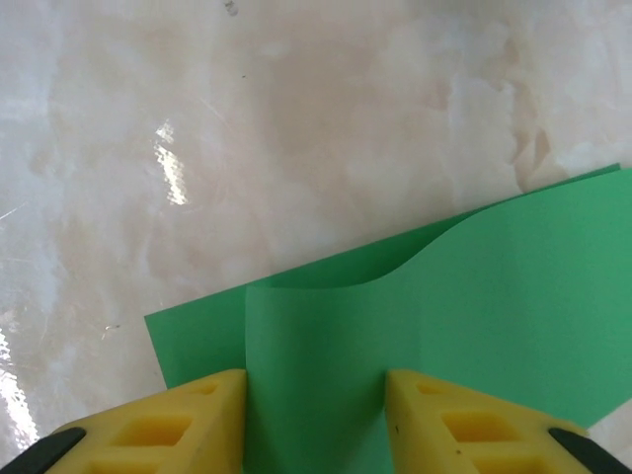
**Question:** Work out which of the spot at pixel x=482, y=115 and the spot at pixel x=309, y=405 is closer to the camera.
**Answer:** The spot at pixel x=309, y=405.

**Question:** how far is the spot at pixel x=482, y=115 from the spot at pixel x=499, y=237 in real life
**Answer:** About 4.5 cm.

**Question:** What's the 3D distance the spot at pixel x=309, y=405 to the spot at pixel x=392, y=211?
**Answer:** About 6.5 cm.

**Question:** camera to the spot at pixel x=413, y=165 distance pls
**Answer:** About 12.9 cm.

